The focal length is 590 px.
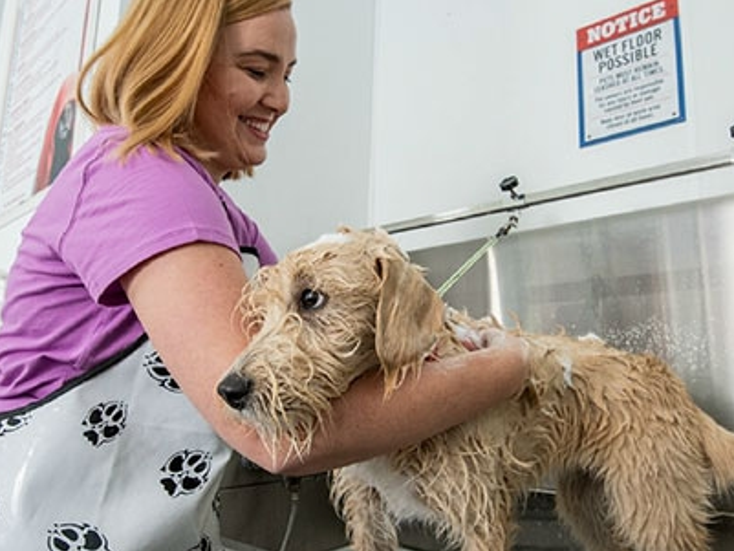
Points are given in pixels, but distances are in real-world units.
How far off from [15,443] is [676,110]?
1.31 meters

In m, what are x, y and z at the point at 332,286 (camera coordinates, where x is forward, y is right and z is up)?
(0.61, -0.04, -0.01)

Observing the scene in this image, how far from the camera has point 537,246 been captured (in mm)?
1309

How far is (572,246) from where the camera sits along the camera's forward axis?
127 cm

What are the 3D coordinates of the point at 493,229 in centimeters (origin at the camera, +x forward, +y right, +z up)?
(143, 29, 11)

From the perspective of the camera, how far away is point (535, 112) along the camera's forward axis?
1.46 metres

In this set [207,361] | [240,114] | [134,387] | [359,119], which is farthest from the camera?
[359,119]

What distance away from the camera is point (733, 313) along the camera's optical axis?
1096mm

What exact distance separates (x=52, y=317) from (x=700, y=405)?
3.47 feet

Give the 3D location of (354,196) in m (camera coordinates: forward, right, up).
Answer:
(1.74, -0.04, 0.23)

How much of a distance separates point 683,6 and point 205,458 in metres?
1.30

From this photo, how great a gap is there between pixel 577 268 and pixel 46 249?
102 centimetres

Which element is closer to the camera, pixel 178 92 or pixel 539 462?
pixel 178 92

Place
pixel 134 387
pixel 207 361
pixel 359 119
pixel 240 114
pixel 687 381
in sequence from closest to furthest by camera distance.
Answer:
pixel 207 361, pixel 134 387, pixel 240 114, pixel 687 381, pixel 359 119

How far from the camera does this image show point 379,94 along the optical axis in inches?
72.9

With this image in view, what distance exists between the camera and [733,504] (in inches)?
41.2

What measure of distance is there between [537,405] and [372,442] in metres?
0.37

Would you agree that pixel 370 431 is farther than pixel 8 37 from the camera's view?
No

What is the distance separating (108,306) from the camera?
1.76 feet

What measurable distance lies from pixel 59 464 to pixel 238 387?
0.64 ft

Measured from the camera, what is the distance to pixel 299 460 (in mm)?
486

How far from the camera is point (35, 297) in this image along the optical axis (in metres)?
0.57

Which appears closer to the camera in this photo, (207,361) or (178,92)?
(207,361)
